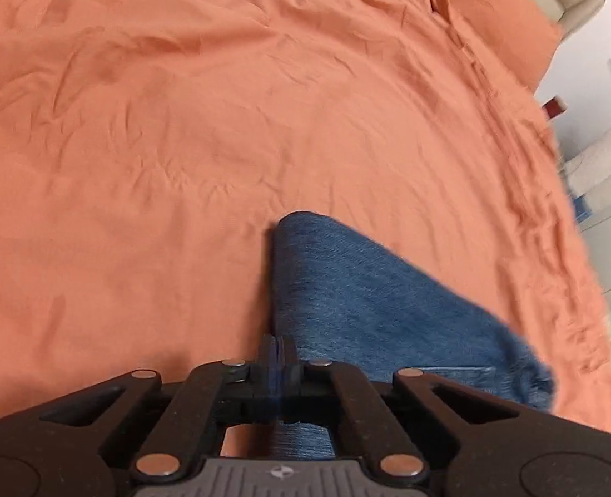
distance camera to the orange bed sheet at <113, 96> = 0.21 m
the spot at <304, 407> observed depth = 0.10 m
